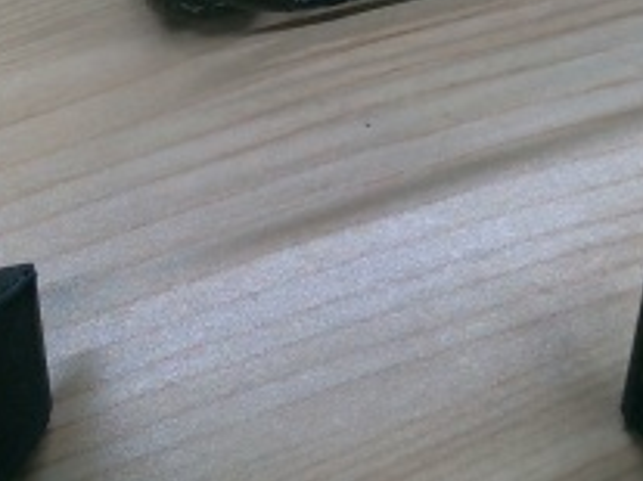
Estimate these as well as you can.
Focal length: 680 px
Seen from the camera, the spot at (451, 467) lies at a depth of 10 cm.
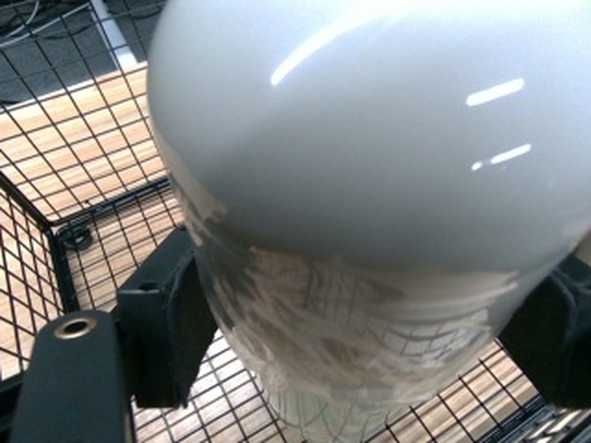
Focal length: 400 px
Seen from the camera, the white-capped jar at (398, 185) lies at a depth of 3 cm.
